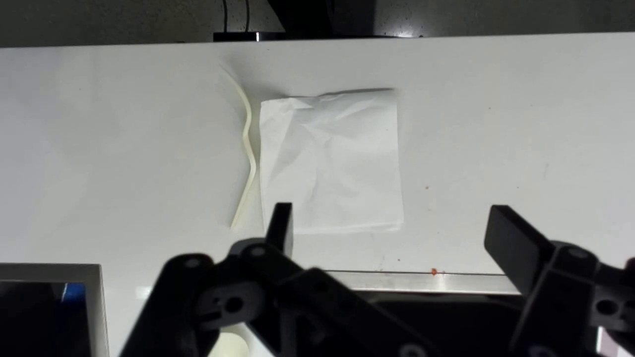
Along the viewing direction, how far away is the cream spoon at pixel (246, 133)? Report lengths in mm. Approx. 309 mm
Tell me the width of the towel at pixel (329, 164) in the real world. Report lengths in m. Approx. 0.122 m
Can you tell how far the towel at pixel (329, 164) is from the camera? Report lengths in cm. Approx. 31.9 cm
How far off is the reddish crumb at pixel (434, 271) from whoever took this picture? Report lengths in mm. Approx. 324 mm
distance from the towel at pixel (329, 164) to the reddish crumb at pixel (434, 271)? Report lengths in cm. Approx. 13.4 cm
